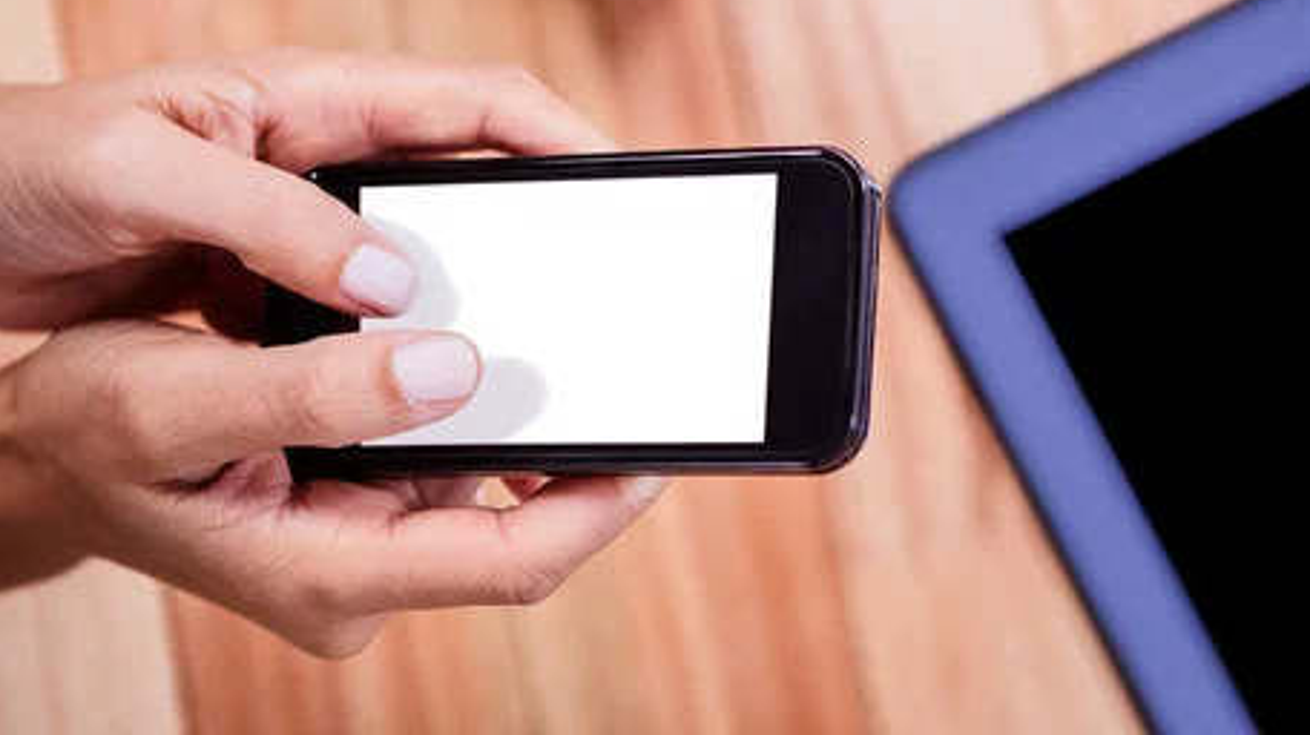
the smartphone at pixel <627, 308> camera distance (cm): 49.0
width (the smartphone at pixel <627, 308>) (cm): 6.8
the smartphone at pixel <627, 308> len (cm): 12.9
